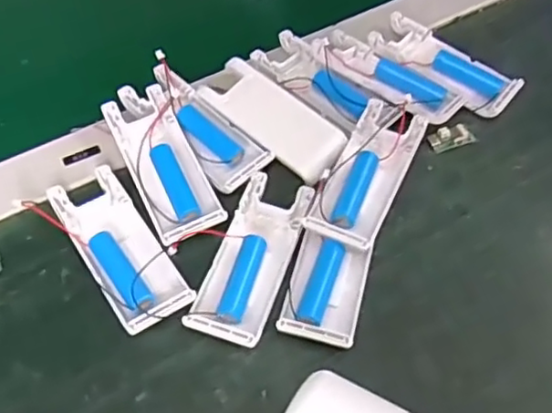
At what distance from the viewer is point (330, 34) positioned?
448 mm

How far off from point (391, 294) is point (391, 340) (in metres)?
0.027

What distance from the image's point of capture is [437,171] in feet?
1.306

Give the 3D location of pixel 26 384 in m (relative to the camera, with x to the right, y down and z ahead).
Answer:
(-0.121, 0.087, 0.306)

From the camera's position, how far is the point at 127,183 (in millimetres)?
371

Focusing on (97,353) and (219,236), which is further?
(219,236)

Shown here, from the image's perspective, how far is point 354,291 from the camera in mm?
341

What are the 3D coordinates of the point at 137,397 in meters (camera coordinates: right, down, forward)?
(-0.068, 0.093, 0.306)

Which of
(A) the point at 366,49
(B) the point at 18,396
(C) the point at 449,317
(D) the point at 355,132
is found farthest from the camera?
(A) the point at 366,49

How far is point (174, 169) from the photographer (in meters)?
0.369

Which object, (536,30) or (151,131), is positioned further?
(536,30)

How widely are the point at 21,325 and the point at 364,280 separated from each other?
18.3cm

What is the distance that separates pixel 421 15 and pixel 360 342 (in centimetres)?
27.3

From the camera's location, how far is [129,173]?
1.231ft

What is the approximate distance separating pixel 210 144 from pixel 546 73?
247mm

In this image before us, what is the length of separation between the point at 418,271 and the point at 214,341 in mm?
121

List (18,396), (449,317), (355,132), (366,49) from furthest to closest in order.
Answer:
(366,49) > (355,132) > (449,317) > (18,396)

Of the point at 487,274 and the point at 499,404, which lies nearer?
the point at 499,404

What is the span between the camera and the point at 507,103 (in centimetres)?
42.3

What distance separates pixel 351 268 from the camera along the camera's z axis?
35.0 cm

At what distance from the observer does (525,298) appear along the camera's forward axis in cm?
35.0

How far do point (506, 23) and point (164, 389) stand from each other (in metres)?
0.369

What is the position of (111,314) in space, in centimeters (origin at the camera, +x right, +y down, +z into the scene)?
(-8.6, 5.6, 32.8)
